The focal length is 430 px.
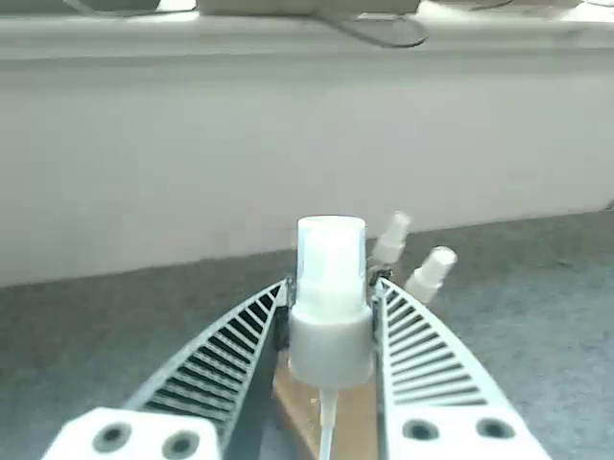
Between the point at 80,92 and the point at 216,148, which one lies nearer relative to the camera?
the point at 80,92

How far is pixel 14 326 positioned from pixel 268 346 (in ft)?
1.416

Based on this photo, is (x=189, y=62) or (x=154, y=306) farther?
(x=154, y=306)

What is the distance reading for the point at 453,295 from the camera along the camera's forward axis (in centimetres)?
49.5

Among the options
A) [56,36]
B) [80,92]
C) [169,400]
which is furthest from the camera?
[80,92]

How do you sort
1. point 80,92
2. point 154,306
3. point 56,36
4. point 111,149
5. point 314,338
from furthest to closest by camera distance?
point 154,306 → point 111,149 → point 80,92 → point 56,36 → point 314,338

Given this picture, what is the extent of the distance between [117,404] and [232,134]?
269mm

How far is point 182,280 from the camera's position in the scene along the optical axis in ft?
1.624

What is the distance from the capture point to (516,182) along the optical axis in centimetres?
57.4

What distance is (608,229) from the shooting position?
0.617 meters

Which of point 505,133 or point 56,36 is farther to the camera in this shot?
point 505,133

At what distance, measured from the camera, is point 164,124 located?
1.360ft

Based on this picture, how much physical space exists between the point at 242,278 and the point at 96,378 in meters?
0.177

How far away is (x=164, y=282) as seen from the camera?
491 millimetres

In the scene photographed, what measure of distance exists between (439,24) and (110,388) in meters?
0.442

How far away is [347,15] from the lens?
1.169ft

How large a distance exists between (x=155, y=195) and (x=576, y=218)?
0.580 metres

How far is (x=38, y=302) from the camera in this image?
1.505ft

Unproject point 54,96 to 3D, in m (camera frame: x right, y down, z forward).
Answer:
(-0.220, -0.116, 0.378)

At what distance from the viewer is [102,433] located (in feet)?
0.246

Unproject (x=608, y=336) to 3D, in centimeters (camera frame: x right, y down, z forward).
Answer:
(31.8, 11.3, 45.6)

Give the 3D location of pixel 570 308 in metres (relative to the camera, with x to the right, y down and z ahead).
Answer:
(0.296, 0.088, 0.488)

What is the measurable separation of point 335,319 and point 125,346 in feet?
1.186
